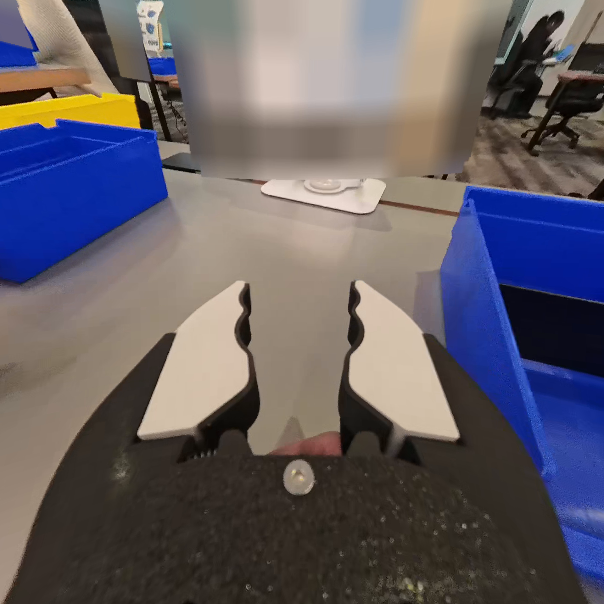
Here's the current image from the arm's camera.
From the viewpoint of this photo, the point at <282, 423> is 19.7 cm away.
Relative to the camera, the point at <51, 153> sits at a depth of 44.4 cm.
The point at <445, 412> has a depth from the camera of 6.5 cm.
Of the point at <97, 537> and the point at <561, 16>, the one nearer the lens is the point at <97, 537>.
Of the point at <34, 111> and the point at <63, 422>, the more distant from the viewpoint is the point at <34, 111>.
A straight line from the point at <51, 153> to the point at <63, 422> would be 50.2 cm long.
